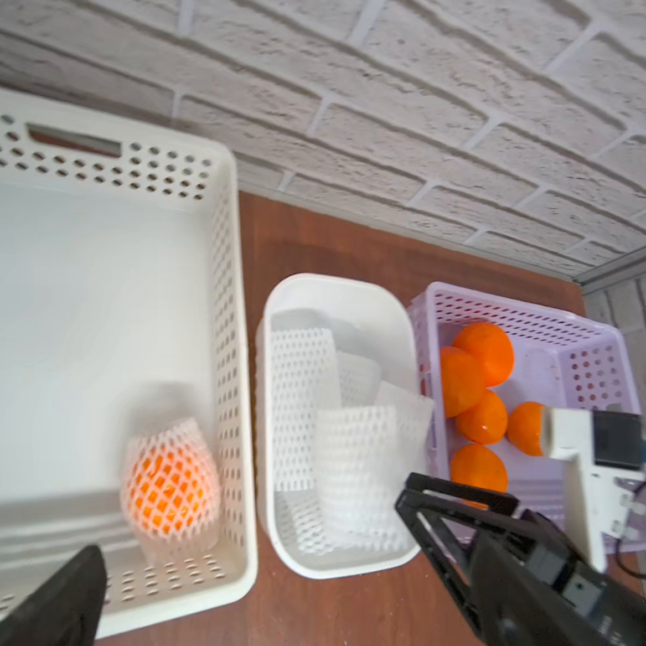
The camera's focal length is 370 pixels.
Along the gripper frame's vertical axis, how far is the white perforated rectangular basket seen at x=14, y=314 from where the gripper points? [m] down by 0.033 m
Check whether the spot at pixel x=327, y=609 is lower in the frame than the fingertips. yes
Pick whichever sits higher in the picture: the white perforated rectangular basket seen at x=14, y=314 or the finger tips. the white perforated rectangular basket seen at x=14, y=314
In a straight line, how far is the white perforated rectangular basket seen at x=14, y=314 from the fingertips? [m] 0.326 m
